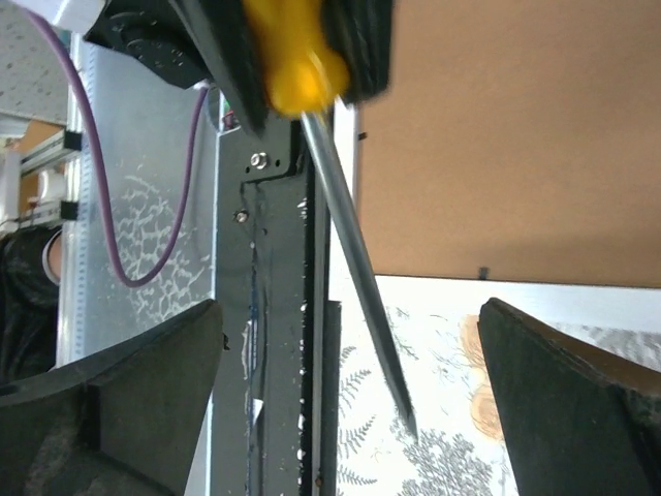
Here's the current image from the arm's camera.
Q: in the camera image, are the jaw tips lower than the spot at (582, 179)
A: Yes.
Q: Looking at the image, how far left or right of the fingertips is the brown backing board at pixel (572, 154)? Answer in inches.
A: Best guess: 4.0 inches right.
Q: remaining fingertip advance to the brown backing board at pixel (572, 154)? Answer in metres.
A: Around 0.086 metres to go.
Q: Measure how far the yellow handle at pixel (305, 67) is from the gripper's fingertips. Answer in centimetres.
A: The gap is 9.0 centimetres.
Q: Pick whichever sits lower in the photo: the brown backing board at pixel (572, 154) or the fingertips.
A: In the photo, the fingertips appear lower than the brown backing board at pixel (572, 154).
